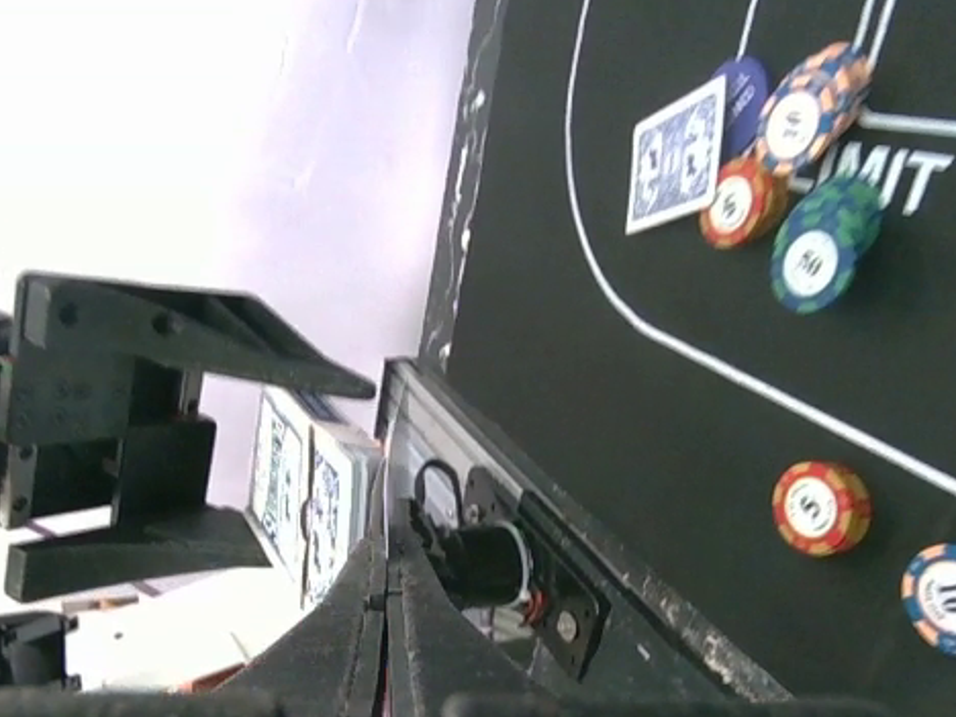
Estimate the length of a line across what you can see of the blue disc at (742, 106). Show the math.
Physical size ~ 4.6 cm
Edges: (737, 59), (748, 148)
Size in pixels = sqrt((748 - 737)**2 + (148 - 59)**2) = 90 px
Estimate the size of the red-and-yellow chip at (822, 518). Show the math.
Physical size ~ 4.1 cm
Edges: (822, 462), (822, 556)
Size in pixels = 556 - 462 = 94 px
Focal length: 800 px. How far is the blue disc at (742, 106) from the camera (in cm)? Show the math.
Distance = focal length * physical size / size in pixels = 800 * 4.6 / 90 = 40.9 cm
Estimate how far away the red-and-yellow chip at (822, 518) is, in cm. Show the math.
Distance = focal length * physical size / size in pixels = 800 * 4.1 / 94 = 34.9 cm
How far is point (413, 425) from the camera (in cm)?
80.8
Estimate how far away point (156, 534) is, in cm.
30.7
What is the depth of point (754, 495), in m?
0.40
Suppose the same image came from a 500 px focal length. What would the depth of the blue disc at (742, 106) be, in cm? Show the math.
Distance = focal length * physical size / size in pixels = 500 * 4.6 / 90 = 25.6 cm
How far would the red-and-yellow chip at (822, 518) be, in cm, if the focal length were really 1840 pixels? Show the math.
Distance = focal length * physical size / size in pixels = 1840 * 4.1 / 94 = 80.3 cm
